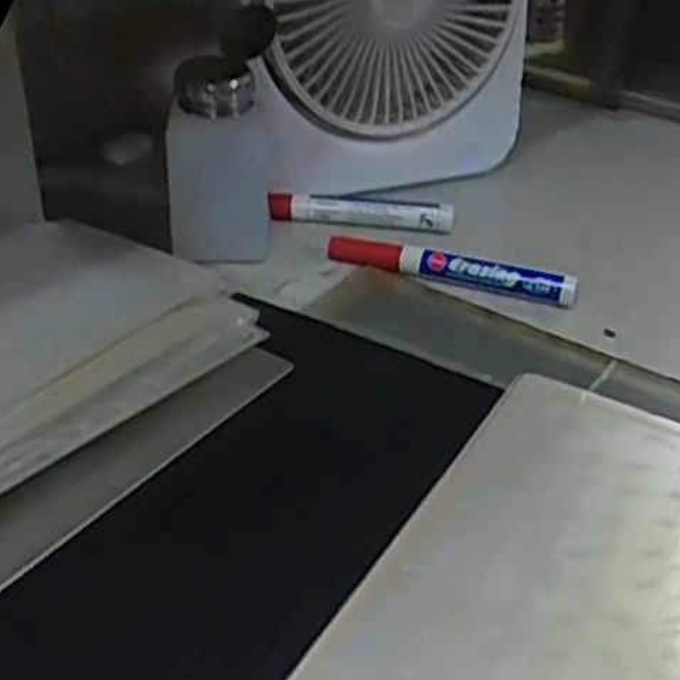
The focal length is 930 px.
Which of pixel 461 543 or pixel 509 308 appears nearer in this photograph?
pixel 461 543

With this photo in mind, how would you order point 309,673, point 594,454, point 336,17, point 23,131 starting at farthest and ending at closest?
point 336,17 → point 23,131 → point 594,454 → point 309,673

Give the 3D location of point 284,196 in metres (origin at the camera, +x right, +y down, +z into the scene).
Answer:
(-0.034, -0.088, 0.575)

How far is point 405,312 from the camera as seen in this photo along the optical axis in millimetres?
498

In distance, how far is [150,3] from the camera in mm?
626

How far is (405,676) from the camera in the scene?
0.296 meters

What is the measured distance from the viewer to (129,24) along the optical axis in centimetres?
63.8

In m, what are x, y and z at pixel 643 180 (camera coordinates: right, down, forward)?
(0.213, -0.111, 0.646)

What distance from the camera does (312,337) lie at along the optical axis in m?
0.493

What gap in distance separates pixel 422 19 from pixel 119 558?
39.7 cm

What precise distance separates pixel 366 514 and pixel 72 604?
0.230 m

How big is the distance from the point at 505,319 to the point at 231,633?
28.8cm

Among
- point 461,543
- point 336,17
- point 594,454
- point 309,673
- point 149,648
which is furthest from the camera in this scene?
point 149,648

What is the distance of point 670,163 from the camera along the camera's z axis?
0.664 meters

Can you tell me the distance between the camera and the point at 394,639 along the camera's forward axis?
307 millimetres

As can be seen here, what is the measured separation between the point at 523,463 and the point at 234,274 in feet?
0.709

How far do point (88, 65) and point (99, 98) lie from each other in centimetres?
2.3

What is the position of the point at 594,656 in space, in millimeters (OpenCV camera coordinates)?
(86, 107, 305)

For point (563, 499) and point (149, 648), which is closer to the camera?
point (563, 499)

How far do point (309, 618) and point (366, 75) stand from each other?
345 millimetres

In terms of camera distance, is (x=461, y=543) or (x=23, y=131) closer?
(x=461, y=543)

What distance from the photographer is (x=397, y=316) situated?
1.613 feet

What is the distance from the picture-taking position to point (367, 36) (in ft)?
1.865
